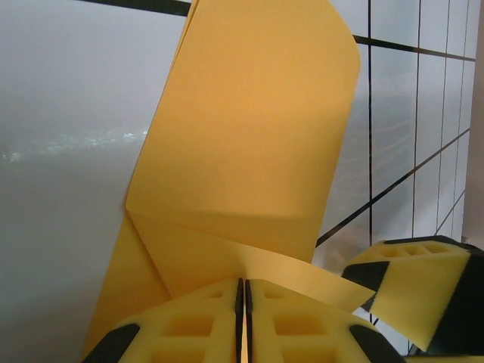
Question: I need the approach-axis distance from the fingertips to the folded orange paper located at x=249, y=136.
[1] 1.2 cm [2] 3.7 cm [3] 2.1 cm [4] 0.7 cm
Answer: 2

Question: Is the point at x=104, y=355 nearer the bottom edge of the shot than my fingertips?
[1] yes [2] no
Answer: 1

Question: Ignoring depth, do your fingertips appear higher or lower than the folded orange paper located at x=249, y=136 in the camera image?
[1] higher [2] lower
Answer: 2

